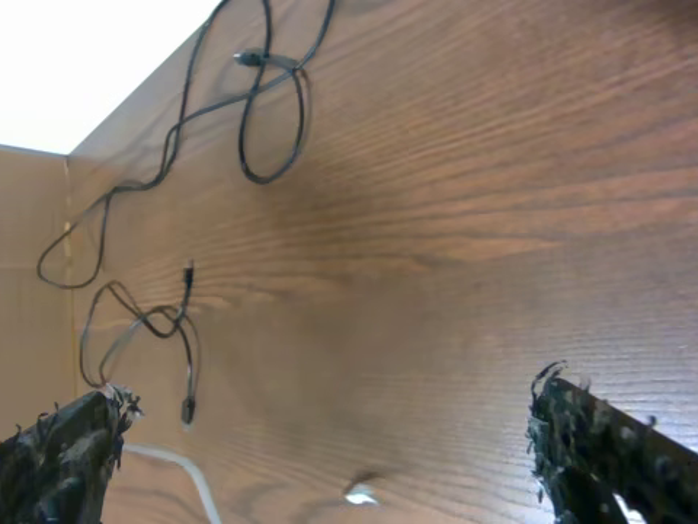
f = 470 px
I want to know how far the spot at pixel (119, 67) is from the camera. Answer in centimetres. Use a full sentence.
From where the picture was taken, the spot at pixel (119, 67) is about 63.3 centimetres away.
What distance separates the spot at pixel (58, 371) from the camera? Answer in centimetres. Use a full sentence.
The spot at pixel (58, 371) lies at roughly 81.8 centimetres from the camera.
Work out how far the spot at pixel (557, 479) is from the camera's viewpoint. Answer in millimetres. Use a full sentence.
Along the camera's viewing axis, the spot at pixel (557, 479) is 78 millimetres out.
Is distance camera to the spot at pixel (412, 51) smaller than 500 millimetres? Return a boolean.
true
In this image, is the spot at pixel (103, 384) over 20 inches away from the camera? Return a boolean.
true
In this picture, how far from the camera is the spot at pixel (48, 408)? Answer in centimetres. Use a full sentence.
Measured from the camera, the spot at pixel (48, 408) is 79.7 centimetres away.
